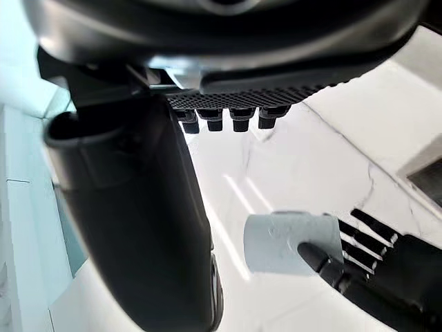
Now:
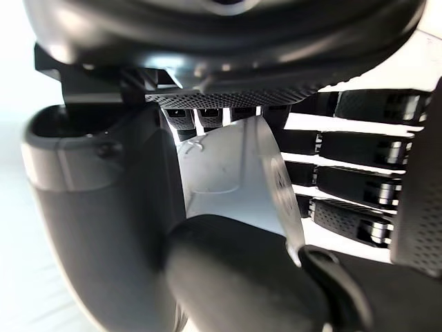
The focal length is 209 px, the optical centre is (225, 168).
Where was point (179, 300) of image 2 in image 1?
out of view
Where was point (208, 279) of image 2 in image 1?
out of view
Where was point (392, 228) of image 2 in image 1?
out of view
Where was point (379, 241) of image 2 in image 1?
out of view
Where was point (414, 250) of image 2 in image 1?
out of view
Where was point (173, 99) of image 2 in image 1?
on the gripper
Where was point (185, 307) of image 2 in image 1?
out of view
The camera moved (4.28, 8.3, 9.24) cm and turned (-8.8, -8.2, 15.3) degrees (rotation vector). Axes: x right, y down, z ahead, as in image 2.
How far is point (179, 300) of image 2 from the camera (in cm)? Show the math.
In image 1: out of view, so can't triangulate
Depth ≈ 5.9 cm
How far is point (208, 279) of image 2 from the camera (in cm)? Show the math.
In image 1: out of view, so can't triangulate
Depth ≈ 5.4 cm
